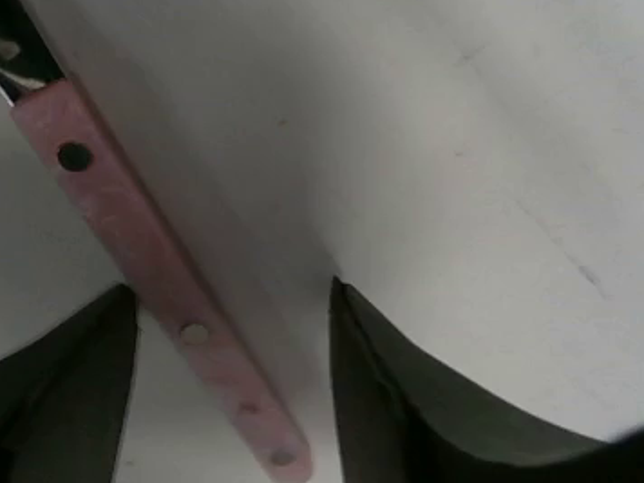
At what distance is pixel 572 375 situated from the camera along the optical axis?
0.586 feet

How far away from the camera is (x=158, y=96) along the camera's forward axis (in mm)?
121

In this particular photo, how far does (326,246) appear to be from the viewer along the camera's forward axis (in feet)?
0.48

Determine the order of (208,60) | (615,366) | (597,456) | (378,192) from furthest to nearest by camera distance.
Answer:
1. (615,366)
2. (378,192)
3. (208,60)
4. (597,456)

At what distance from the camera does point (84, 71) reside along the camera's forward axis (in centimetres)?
11.7

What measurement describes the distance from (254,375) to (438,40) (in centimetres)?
8.4

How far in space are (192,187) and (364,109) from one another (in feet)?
0.12

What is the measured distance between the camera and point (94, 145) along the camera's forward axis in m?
0.12

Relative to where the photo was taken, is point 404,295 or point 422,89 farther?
point 404,295

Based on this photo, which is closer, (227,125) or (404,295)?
(227,125)

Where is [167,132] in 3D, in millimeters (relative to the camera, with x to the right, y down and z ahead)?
(-28, -20, 126)

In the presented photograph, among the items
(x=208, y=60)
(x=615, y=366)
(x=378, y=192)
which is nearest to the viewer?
(x=208, y=60)

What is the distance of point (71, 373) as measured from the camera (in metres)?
0.10

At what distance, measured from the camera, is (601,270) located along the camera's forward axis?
0.521 feet

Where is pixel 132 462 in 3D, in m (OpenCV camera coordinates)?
(-0.049, 0.057, 0.180)

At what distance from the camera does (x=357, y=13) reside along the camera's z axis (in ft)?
0.39

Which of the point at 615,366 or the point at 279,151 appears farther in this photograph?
the point at 615,366

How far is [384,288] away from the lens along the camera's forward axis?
15.4 cm

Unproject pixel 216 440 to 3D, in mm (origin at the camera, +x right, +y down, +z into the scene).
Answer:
(-27, 50, 178)

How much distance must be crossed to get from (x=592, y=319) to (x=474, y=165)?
0.05 m

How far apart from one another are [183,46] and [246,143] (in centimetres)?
2.2

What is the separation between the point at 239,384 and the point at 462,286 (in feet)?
0.18

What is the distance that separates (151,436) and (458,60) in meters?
0.12
